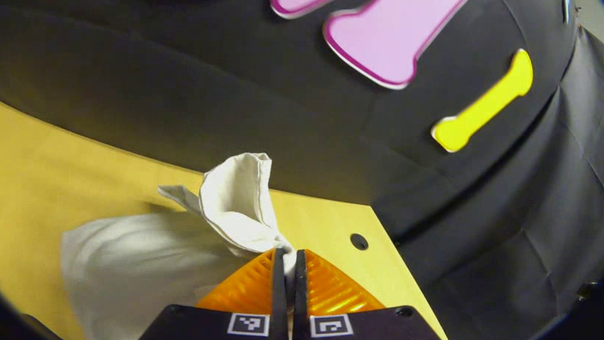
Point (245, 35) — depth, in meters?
0.187

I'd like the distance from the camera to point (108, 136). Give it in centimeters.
27.7

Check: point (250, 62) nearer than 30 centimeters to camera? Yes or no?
yes

